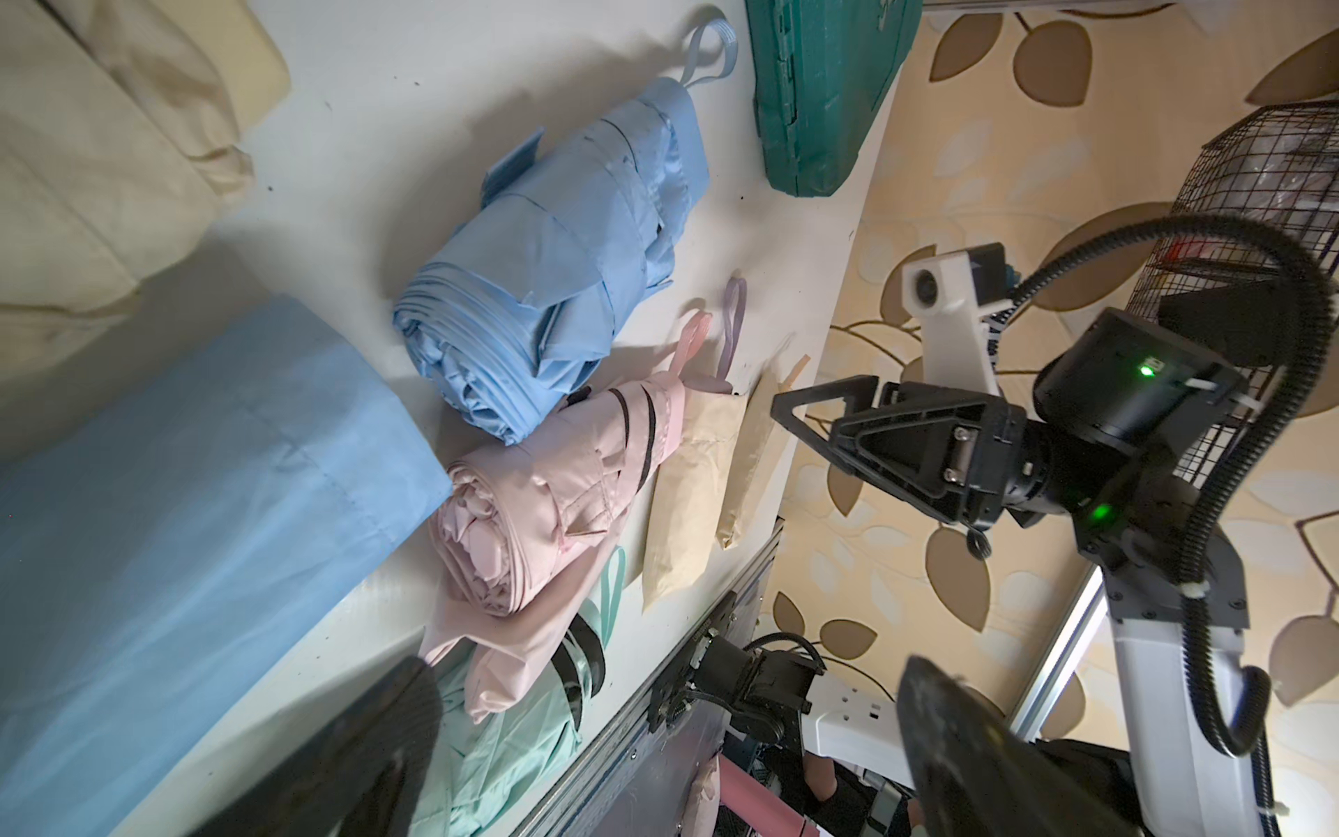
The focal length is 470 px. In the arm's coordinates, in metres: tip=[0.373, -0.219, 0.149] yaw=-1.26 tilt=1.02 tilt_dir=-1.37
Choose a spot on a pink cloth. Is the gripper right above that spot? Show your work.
Pink cloth: pixel (527, 527)
Spot straight below the gripper: (394, 507)
Error right in the picture ≈ 0.036 m
Error up in the picture ≈ -0.032 m
Picture right, in the arm's axes = (cos(yaw), sin(yaw)) = (cos(-1.26), sin(-1.26)) = (0.306, -0.952)
Picture up, in the arm's axes = (-sin(yaw), cos(yaw)) = (0.952, 0.306)
Move = error right × picture right + error up × picture up = 0.036 × (0.306, -0.952) + (-0.032) × (0.952, 0.306) = (-0.019, -0.044) m
Goal = tip + move = (0.373, -0.219) + (-0.019, -0.044) = (0.354, -0.263) m
Length of the move = √((-0.019)² + (-0.044)²) = 0.048 m
Lined up (within 0.02 m)? 0.048 ≥ 0.02, so no
